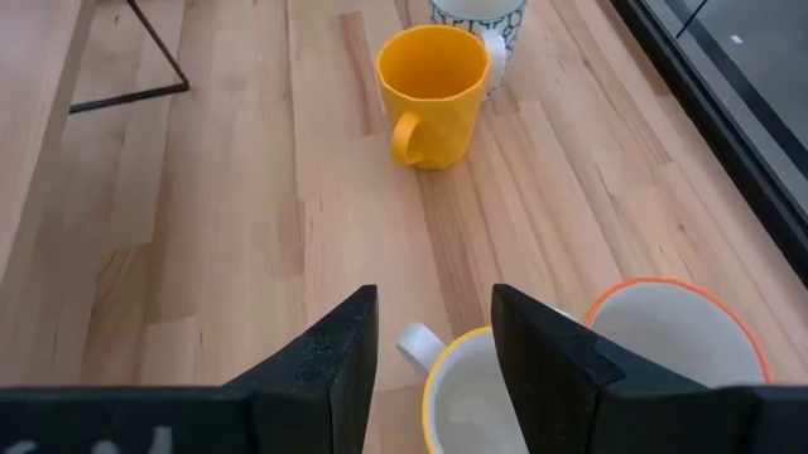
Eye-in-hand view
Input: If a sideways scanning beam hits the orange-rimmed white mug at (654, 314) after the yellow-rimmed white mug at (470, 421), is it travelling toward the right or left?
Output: right
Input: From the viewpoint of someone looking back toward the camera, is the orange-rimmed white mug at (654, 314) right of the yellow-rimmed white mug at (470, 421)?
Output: no
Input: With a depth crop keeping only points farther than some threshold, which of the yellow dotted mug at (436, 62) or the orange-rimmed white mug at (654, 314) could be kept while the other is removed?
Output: the yellow dotted mug
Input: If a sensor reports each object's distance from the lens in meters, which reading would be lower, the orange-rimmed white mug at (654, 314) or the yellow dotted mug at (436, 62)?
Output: the orange-rimmed white mug
